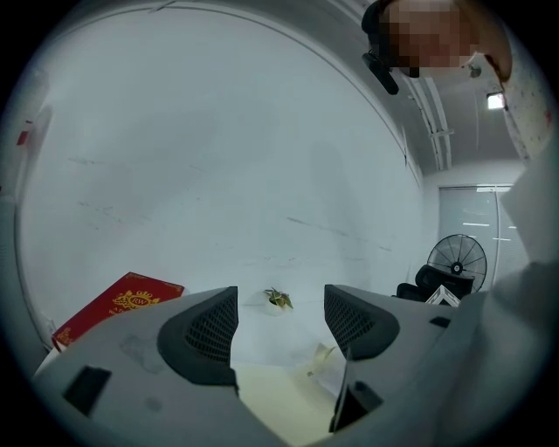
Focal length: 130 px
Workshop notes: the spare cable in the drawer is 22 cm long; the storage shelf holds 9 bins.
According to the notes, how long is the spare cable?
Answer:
22 cm
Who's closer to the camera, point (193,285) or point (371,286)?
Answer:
point (193,285)
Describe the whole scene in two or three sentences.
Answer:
A wide fisheye view looks past the dark, ridged fingers of a gripper toward a scuffed white surface with a small plant near the middle. A red item with gold decoration lies on the left, and a black fan stands in the background on the right. Part of a person, with the face blurred out, is visible at the top right.
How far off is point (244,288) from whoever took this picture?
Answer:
roughly 36.8 centimetres
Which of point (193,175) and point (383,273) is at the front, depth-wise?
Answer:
point (193,175)
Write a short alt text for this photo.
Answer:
Fisheye view from a gripper facing a scuffed white surface, with a small plant between its two dark fingers.
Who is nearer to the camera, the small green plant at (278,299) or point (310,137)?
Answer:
the small green plant at (278,299)
